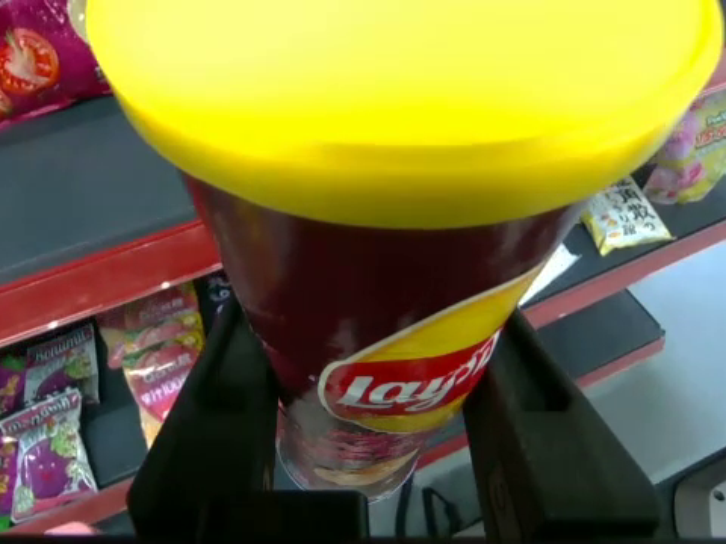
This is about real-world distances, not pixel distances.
Straight-line distance, the spot at pixel (44, 58) to the spot at pixel (714, 257)?
1.70 m.
Please tell me the depth of the spot at pixel (714, 257) as seen from the camera.
1.50 m.
Which of these two is further from the camera: the spot at pixel (723, 352), the spot at pixel (29, 519)?
The spot at pixel (723, 352).
In terms of depth, which comes first from the camera: the spot at pixel (620, 398) or the spot at pixel (555, 393)?
The spot at pixel (555, 393).
Are the camera and the spot at pixel (44, 58) more than 0.7 m apart?
No.
Could you work out the distance between the spot at pixel (29, 519) and the spot at pixel (723, 352)?
1.56 m.
What's the range from the camera to the spot at pixel (631, 366)?
1.30 m.
